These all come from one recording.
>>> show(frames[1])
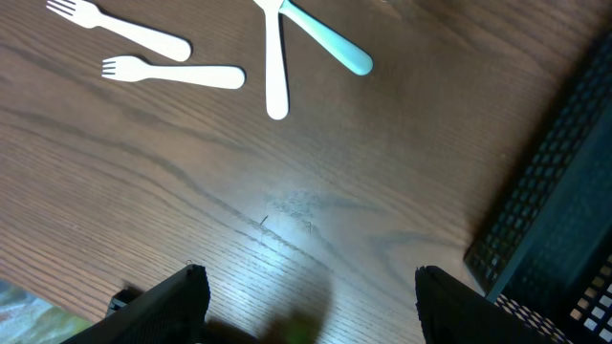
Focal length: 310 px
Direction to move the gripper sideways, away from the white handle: right.
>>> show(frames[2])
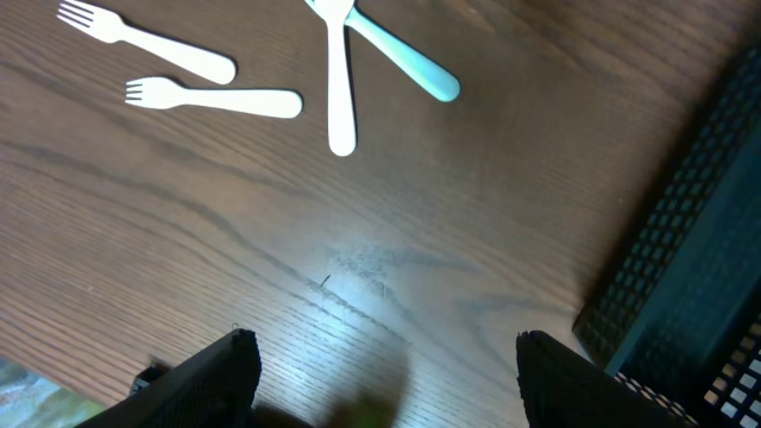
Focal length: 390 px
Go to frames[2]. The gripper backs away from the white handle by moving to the right.
